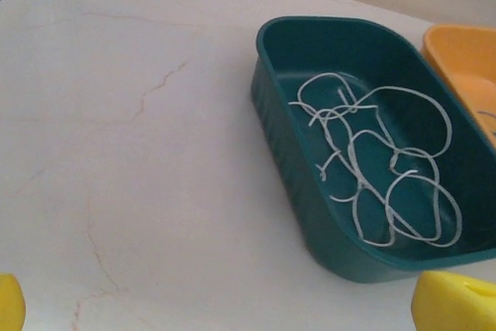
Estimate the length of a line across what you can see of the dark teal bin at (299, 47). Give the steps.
True size ~ 16.6 cm
Edges: (282, 178), (463, 109)
Apparent size = sqrt((463 - 282)**2 + (178 - 109)**2) = 194 px
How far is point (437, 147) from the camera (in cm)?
34.3
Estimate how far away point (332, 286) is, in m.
0.28
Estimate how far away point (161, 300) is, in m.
0.25
